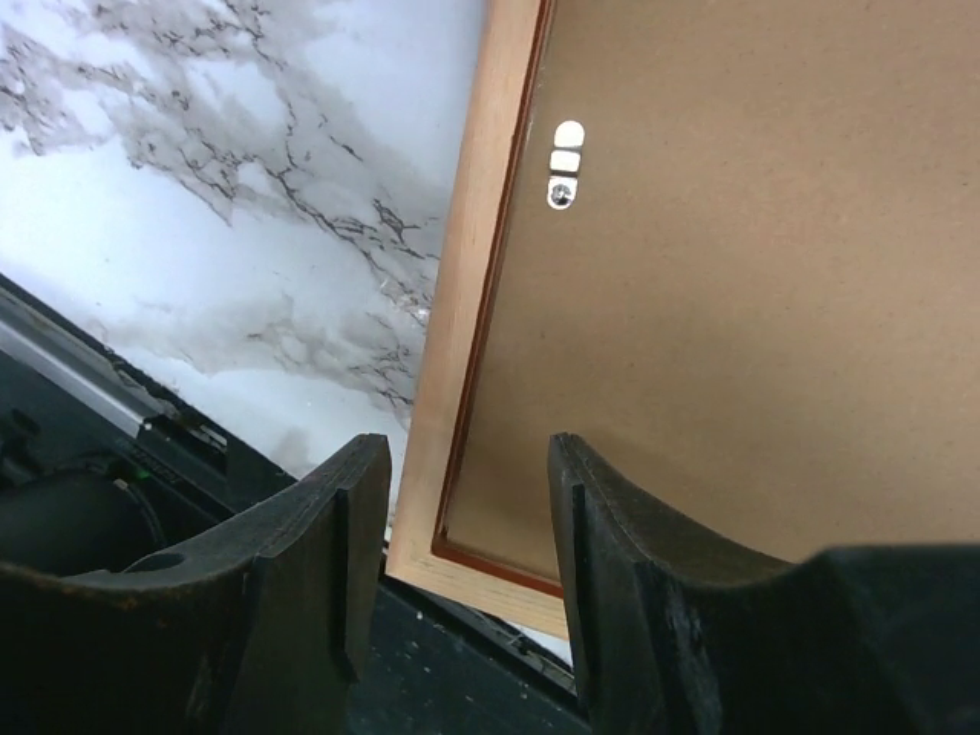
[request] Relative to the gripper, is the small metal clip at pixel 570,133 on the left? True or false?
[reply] false
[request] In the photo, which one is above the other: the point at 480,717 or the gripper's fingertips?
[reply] In the photo, the gripper's fingertips are above the point at 480,717.
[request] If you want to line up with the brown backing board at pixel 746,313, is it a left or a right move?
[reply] Looks like right.
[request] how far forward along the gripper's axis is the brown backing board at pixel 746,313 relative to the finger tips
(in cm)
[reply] Estimated 3.5 centimeters.
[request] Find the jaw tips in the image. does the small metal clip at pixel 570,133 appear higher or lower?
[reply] The small metal clip at pixel 570,133 is higher in the image.
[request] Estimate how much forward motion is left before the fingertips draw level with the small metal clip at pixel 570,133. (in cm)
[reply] 7.6 centimeters from the fingertips.
